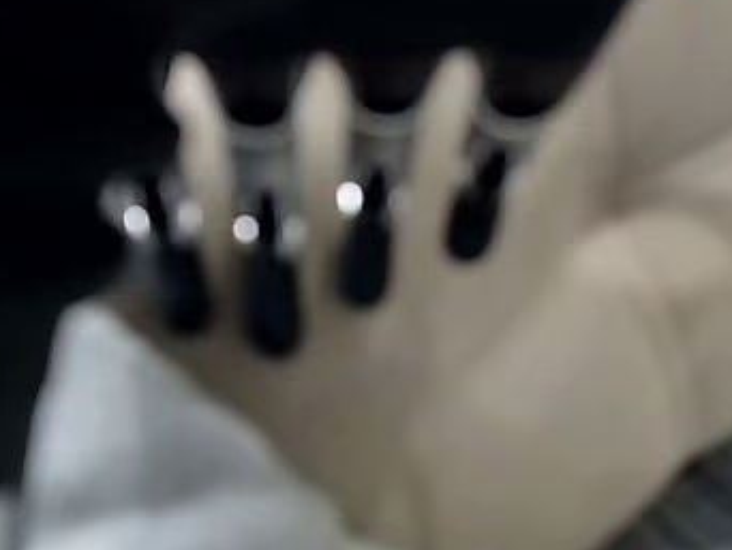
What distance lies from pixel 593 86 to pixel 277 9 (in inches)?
5.27

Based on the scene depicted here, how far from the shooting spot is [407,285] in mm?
180

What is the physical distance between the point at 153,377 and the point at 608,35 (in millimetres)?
101

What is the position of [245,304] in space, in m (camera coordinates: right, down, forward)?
(-0.027, 0.007, 0.148)

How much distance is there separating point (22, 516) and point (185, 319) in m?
0.072

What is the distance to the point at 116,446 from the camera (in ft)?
0.413

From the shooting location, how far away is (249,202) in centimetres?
12.6

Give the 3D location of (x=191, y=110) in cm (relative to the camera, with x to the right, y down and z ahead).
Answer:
(-3.5, -3.2, 14.1)

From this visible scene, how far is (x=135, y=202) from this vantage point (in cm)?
12.9

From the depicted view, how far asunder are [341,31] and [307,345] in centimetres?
10.9

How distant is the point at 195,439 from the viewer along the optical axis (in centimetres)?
13.3

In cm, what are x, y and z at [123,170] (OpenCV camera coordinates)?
(-2.2, -0.9, 6.4)

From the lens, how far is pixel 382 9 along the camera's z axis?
2.88 inches

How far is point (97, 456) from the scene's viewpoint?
4.86 inches

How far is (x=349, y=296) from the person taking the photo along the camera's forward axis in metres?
0.151

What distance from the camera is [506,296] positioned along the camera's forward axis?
0.195 m

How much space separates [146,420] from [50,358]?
0.226ft

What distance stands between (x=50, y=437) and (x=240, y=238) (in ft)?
0.180
